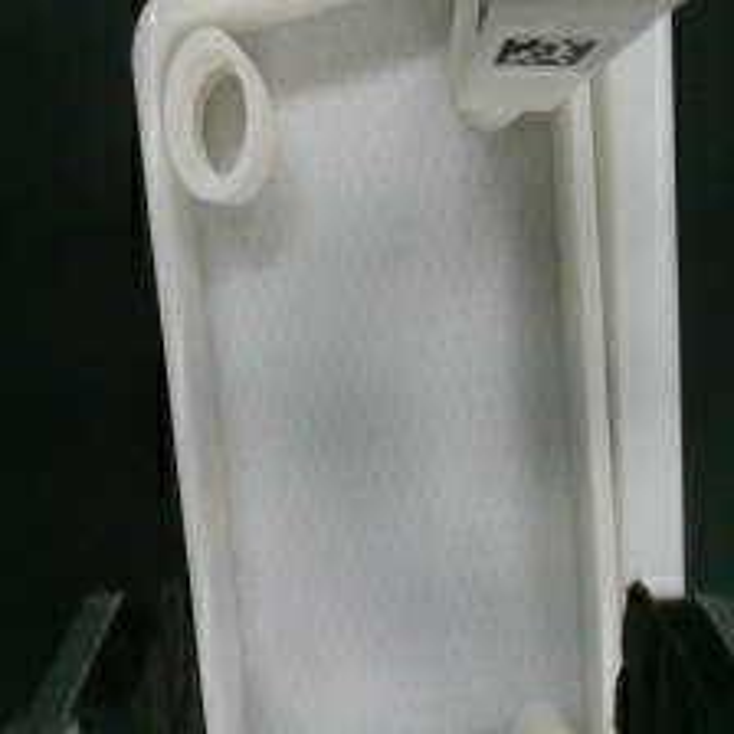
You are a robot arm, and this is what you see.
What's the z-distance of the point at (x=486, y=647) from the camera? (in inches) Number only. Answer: 8.4
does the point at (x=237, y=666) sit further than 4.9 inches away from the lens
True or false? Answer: True.
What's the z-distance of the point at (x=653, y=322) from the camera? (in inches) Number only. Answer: 6.9
